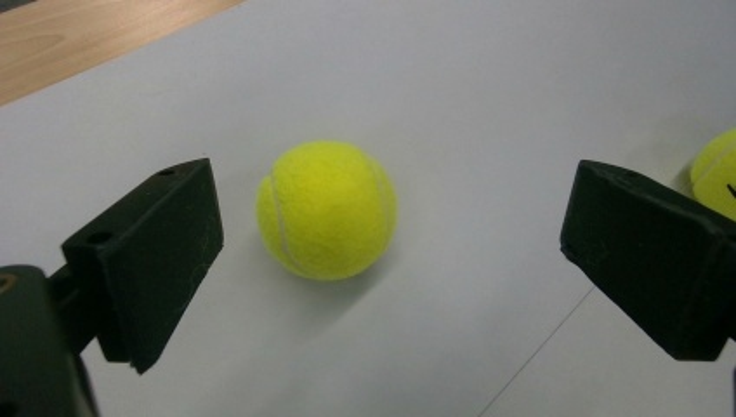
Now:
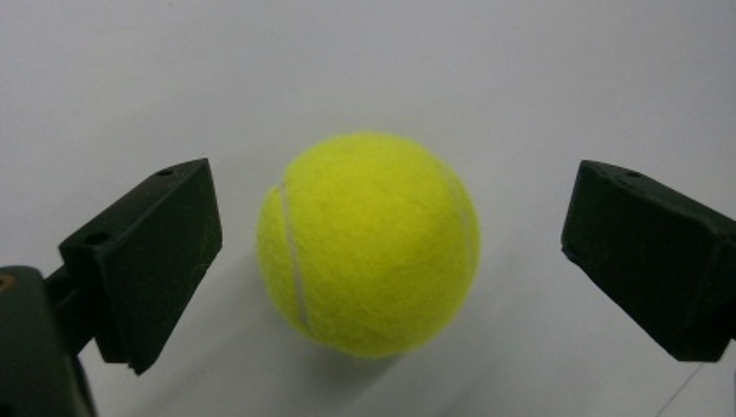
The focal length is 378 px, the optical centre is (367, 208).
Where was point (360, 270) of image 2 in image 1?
[315, 209]
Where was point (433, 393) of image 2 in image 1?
[382, 323]
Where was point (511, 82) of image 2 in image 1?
[434, 114]
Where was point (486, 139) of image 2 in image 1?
[417, 153]
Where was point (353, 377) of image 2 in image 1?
[325, 313]
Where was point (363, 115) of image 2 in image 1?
[329, 140]
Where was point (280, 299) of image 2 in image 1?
[271, 239]
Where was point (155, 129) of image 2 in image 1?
[186, 155]
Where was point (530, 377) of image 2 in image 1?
[454, 312]
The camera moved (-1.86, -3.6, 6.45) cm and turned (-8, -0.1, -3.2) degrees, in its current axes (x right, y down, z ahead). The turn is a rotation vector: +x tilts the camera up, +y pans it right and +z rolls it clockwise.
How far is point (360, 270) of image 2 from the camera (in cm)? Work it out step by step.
Match in image 1: (315, 209)
Lens distortion: small
With the camera's turn undone = (315, 209) rotated by (8, 0.1, 3.2) degrees = (317, 153)
Parallax in y = 153 - 270 = -117 px
Pixels from centre = 153 - 208 = -55 px
Depth = (focal length * move down - pixels from centre * move ahead) / parallax = (378 * (-3.6) - (-55) * 6.45) / (-117) = (-1360.8 - (-354.75)) / (-117) = -1006.05 / (-117) = 8.6 cm
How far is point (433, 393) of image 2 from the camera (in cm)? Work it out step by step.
Match in image 1: (382, 323)
Lens distortion: small
With the camera's turn undone = (382, 323) rotated by (8, 0.1, 3.2) degrees = (377, 268)
Parallax in y = 268 - 393 = -125 px
Pixels from centre = 268 - 208 = 60 px
Depth = (focal length * move down - pixels from centre * move ahead) / parallax = (378 * (-3.6) - 60 * 6.45) / (-125) = (-1360.8 - 387) / (-125) = -1747.8 / (-125) = 14.0 cm
